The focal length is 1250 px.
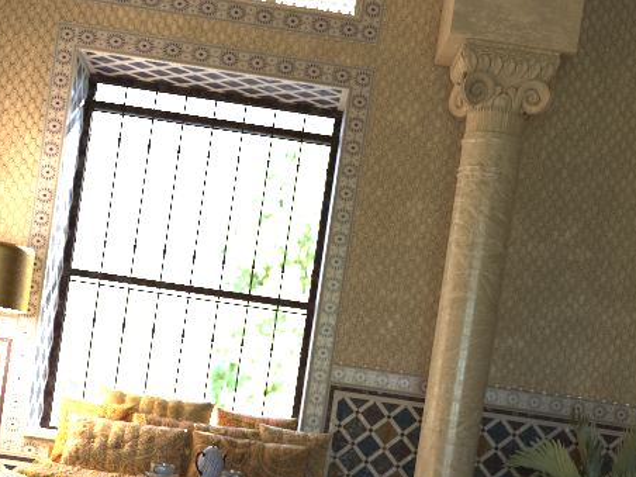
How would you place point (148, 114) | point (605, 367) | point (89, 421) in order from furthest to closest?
point (148, 114) > point (605, 367) > point (89, 421)

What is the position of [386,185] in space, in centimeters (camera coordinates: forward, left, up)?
(1308, -70, 54)

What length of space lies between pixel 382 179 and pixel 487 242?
1517mm

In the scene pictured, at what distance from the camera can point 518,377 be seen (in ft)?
42.2

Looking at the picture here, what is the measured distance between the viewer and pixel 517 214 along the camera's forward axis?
13095mm

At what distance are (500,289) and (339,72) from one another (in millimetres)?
2840

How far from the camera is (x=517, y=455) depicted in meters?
11.7

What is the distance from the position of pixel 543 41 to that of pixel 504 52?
38 centimetres

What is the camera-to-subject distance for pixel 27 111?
42.7 feet

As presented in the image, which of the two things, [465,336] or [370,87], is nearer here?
[465,336]

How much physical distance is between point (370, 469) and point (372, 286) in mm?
1889

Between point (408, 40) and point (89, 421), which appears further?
point (408, 40)

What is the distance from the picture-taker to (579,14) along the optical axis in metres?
12.2

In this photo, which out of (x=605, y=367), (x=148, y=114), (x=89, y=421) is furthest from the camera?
(x=148, y=114)

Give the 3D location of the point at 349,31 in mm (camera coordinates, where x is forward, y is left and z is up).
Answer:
(13255, -322, 2088)

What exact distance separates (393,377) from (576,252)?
2.30 metres

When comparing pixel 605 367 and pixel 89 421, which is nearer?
pixel 89 421

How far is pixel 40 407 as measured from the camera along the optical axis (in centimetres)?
1336

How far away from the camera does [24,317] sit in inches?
502

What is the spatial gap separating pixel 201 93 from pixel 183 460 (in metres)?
4.27

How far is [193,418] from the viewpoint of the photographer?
40.8 feet

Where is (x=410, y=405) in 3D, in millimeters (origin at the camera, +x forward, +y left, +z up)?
(12794, -956, -1722)

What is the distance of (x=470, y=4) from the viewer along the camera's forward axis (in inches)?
480
